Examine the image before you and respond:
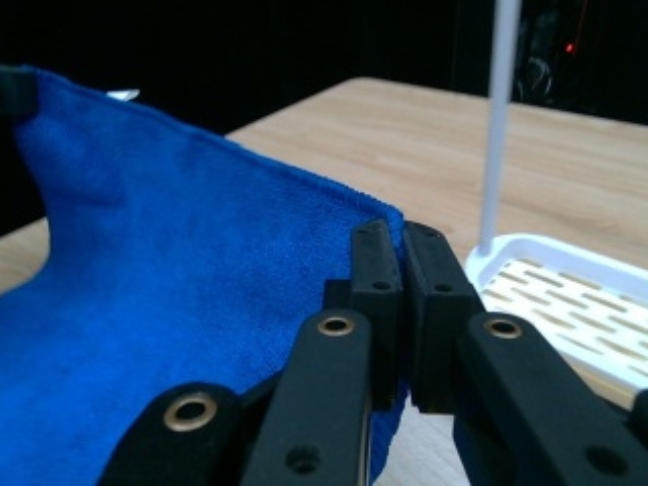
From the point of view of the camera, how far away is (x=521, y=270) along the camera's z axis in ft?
0.791

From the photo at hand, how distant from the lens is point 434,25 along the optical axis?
1286 mm

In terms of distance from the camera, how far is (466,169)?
14.28 inches

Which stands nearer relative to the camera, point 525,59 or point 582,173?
point 582,173

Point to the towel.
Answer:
(132,294)

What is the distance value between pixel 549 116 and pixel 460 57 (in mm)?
1009

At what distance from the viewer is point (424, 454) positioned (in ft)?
0.588

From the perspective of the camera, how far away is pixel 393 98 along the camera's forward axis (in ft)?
1.699

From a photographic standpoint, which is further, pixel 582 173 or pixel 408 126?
pixel 408 126

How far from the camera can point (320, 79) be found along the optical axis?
4.551ft

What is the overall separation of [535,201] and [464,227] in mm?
63

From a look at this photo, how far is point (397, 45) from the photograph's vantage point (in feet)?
4.644

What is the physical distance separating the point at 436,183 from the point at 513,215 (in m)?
0.071

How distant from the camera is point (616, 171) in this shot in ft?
1.080

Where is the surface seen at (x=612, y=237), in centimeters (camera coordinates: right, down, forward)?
(18.6, -0.3, 26.9)

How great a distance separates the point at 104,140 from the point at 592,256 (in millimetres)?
266

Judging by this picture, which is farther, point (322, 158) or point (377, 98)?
point (377, 98)

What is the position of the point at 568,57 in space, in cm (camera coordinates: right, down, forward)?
(96.4, -73.3, 165.8)
